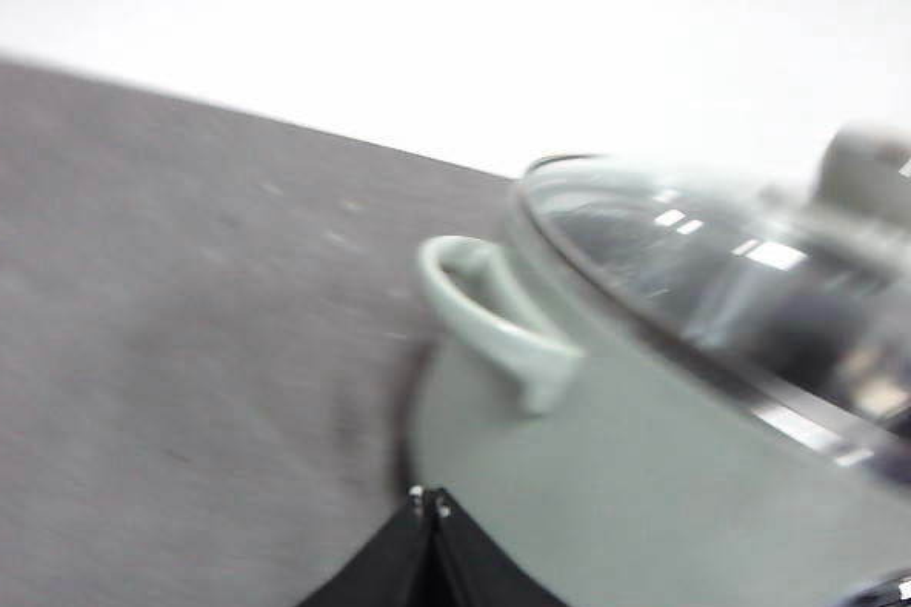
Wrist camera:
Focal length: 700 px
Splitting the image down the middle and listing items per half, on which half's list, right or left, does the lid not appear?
left
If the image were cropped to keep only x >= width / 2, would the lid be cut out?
no
